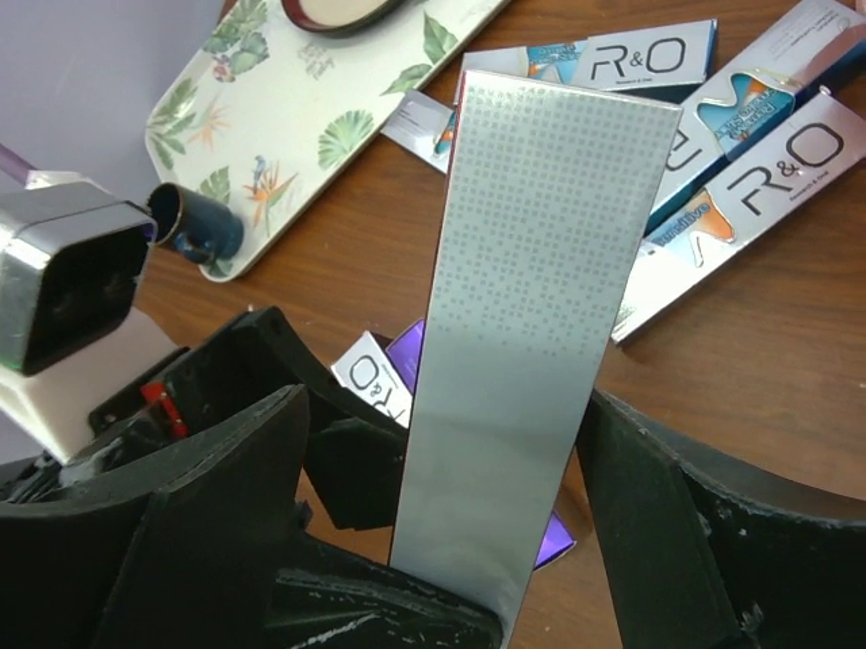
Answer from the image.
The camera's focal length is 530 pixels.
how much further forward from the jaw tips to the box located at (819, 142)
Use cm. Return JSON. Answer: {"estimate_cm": 19.9}
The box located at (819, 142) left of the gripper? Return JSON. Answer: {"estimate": false}
